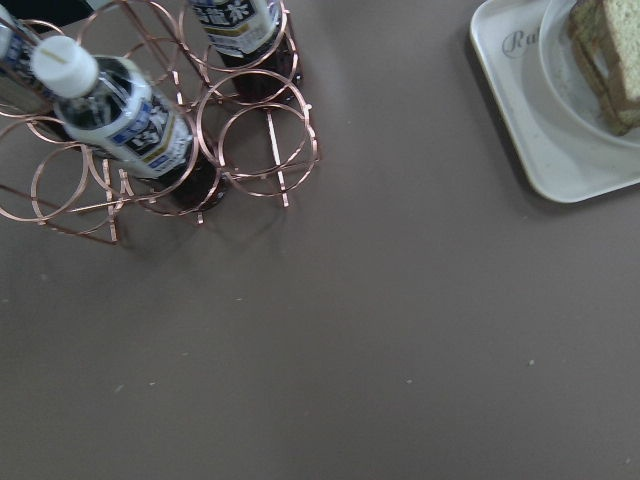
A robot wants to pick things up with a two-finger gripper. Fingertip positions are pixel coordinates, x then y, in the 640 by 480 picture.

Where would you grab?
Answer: [[63, 137], [128, 36]]

